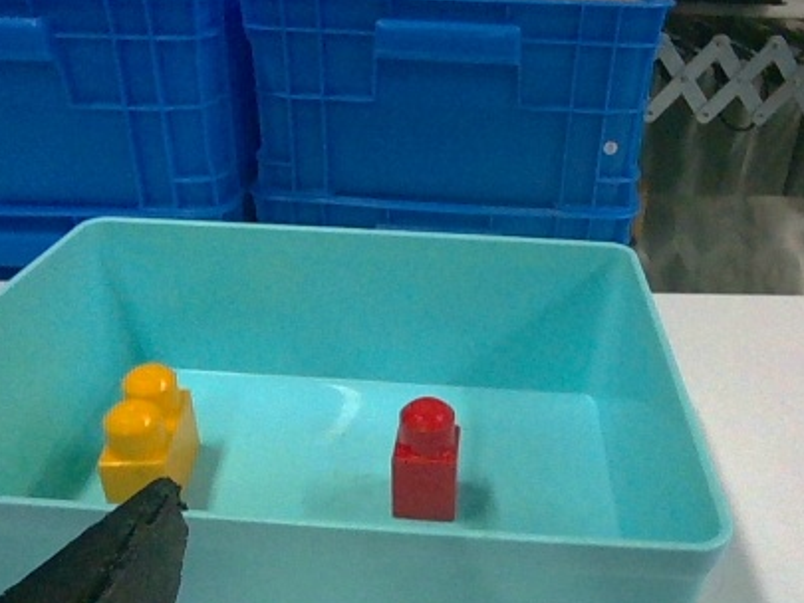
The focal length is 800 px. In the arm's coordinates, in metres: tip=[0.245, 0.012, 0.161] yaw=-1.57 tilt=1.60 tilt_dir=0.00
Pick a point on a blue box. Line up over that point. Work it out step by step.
Blue box: pixel (314, 600)
Going straight down, the gripper lands: below the image
Offset right in the image: about -0.054 m
Offset up in the image: about 0.110 m
Image right, in the arm's axes = (cos(yaw), sin(yaw)) = (cos(-1.57), sin(-1.57)) = (0.001, -1.000)
Image up, in the arm's axes = (-sin(yaw), cos(yaw)) = (1.000, 0.001)
Move = offset right * image right + offset up * image up = -0.054 * (0.001, -1.000) + 0.110 * (1.000, 0.001) = (0.110, 0.054) m
Goal = tip + move = (0.245, 0.012) + (0.110, 0.054) = (0.355, 0.066) m
Distance to move = sqrt(0.110^2 + 0.054^2) = 0.123 m
Lined up before the move (within 0.02 m)? 0.123 >= 0.02, so no
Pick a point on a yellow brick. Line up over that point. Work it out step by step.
Yellow brick: pixel (147, 435)
Going straight down, the gripper lands: below the image
Offset right in the image: about -0.144 m
Offset up in the image: about 0.209 m
Image right, in the arm's axes = (cos(yaw), sin(yaw)) = (cos(-1.57), sin(-1.57)) = (0.001, -1.000)
Image up, in the arm's axes = (-sin(yaw), cos(yaw)) = (1.000, 0.001)
Move = offset right * image right + offset up * image up = -0.144 * (0.001, -1.000) + 0.209 * (1.000, 0.001) = (0.209, 0.144) m
Goal = tip + move = (0.245, 0.012) + (0.209, 0.144) = (0.454, 0.156) m
Distance to move = sqrt(0.209^2 + 0.144^2) = 0.254 m
Lined up before the move (within 0.02 m)? 0.254 >= 0.02, so no
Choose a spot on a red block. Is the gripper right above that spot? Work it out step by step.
Red block: pixel (425, 463)
Going straight down, the gripper lands: below the image
Offset right in the image: about -0.021 m
Offset up in the image: about 0.212 m
Image right, in the arm's axes = (cos(yaw), sin(yaw)) = (cos(-1.57), sin(-1.57)) = (0.001, -1.000)
Image up, in the arm's axes = (-sin(yaw), cos(yaw)) = (1.000, 0.001)
Move = offset right * image right + offset up * image up = -0.021 * (0.001, -1.000) + 0.212 * (1.000, 0.001) = (0.212, 0.021) m
Goal = tip + move = (0.245, 0.012) + (0.212, 0.021) = (0.457, 0.033) m
Distance to move = sqrt(0.212^2 + 0.021^2) = 0.213 m
Lined up (within 0.02 m)? 0.213 >= 0.02, so no
